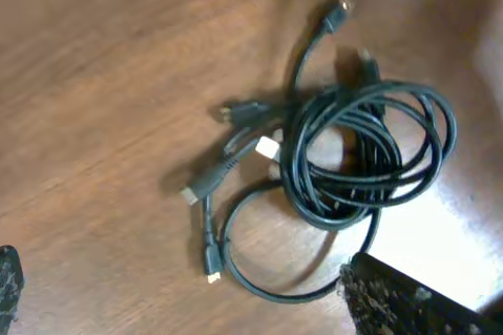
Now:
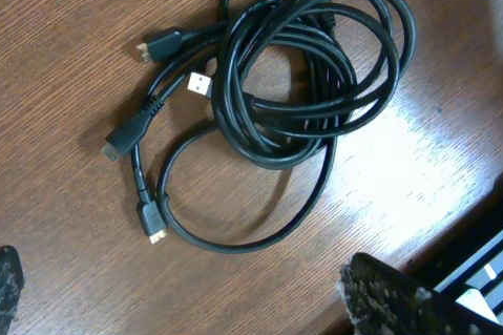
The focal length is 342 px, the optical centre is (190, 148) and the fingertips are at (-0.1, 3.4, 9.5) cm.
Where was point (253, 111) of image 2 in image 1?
[311, 176]
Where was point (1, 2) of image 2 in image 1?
[118, 62]
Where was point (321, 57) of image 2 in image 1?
[372, 138]
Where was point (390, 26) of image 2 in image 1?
[433, 121]
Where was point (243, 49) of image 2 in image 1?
[311, 124]
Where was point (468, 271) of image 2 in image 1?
out of view
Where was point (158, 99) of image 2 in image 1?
[234, 155]
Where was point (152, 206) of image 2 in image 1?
[214, 248]
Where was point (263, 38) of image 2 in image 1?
[328, 117]
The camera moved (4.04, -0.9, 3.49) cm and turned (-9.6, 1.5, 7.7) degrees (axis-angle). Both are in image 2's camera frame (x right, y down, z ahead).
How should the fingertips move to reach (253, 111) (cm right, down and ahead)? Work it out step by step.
In image 1: (311, 176)
Lens distortion: small
Without the rotation = (311, 176) rotated by (9.6, -1.5, -7.7) degrees = (300, 103)
Disparity in x = 300 − 253 = 47 px
Pixels from centre = 300 − 190 = 110 px
Depth = (focal length × move right − pixels from centre × move ahead) / disparity = (342 × 4.04 − 110 × 3.49) / 47 = (1381.68 − 383.9) / 47 = 997.78 / 47 = 21.2 cm
Right of the camera = (x − centre x) × depth / focal length = (253 − 190) × 21.2 / 342 = 3.9 cm
Down from the camera = (y − centre y) × depth / focal length = (111 − 148) × 21.2 / 342 = -2.3 cm
Offset = (right, down, depth) − fingertips = (3.9, -2.3, 21.2) − (-0.1, 3.4, 9.5) = (4.0, -5.7, 11.7) cm
Between the fingers? no
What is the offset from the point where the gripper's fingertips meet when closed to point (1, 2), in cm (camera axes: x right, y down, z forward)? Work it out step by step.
In image 1: (118, 62)
Lens distortion: small
Without the rotation = (118, 62) rotated by (9.6, -1.5, -7.7) degrees = (89, 9)
Disparity in x = 89 − 1 = 88 px
Pixels from centre = 89 − 190 = -101 px
Depth = (focal length × move right − pixels from centre × move ahead) / disparity = (342 × 4.04 − (-101) × 3.49) / 88 = (1381.68 − (-352.49)) / 88 = 1734.17 / 88 = 19.7 cm
Right of the camera = (x − centre x) × depth / focal length = (1 − 190) × 19.7 / 342 = -10.9 cm
Down from the camera = (y − centre y) × depth / focal length = (2 − 148) × 19.7 / 342 = -8.4 cm
Offset = (right, down, depth) − fingertips = (-10.9, -8.4, 19.7) − (-0.1, 3.4, 9.5) = (-10.8, -11.8, 10.2) cm
Between the fingers? no
